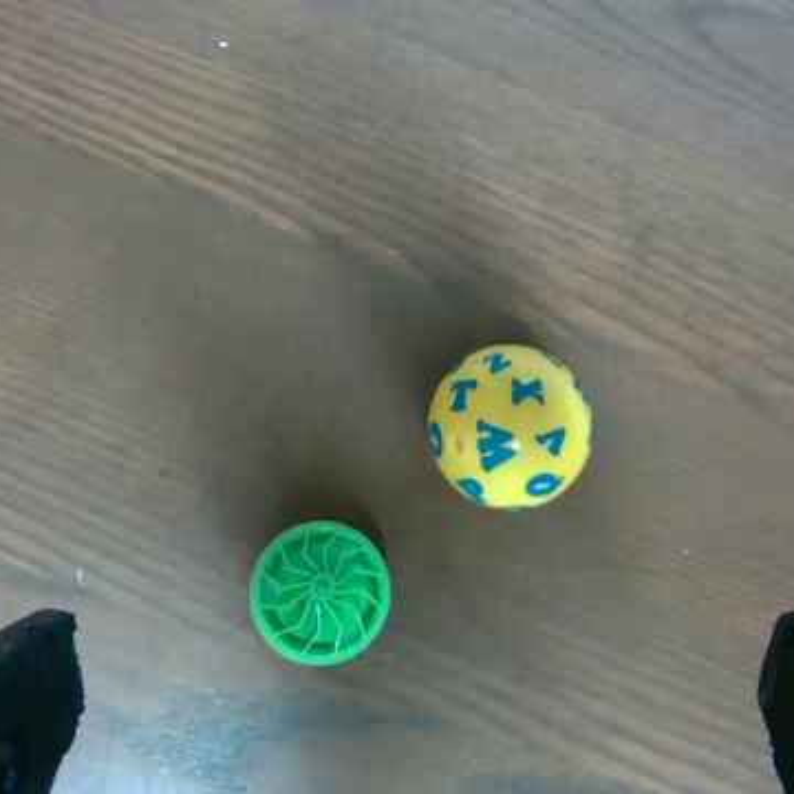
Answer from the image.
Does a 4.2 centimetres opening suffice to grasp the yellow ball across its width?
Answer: no
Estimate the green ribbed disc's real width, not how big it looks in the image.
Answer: 5.1 centimetres
